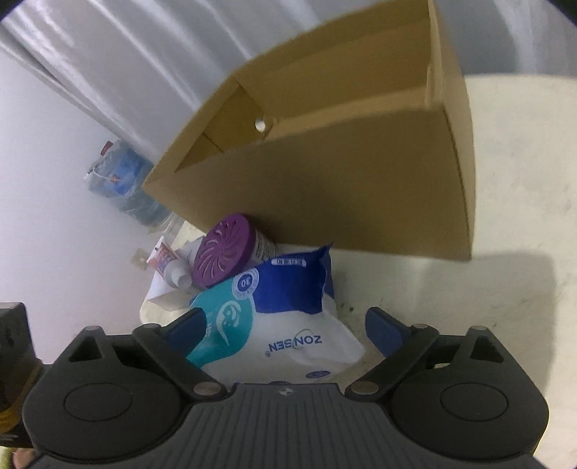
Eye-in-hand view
- Let me know the depth of the point at x=442, y=239.
- Approximately 0.128m.
- For the point at x=348, y=204 and the point at x=420, y=368, which is farther from the camera?
- The point at x=348, y=204.
- Estimate the camera's range to the point at x=132, y=358.
- Approximately 0.072m.
- what is distance of the point at x=315, y=198 to the camera
- Approximately 0.143m.
- Where along the depth axis is the point at x=325, y=170, counting from the camera?
- Approximately 0.116m.
- So how far away from us is the point at x=426, y=143 in this picture?
- Approximately 0.079m.
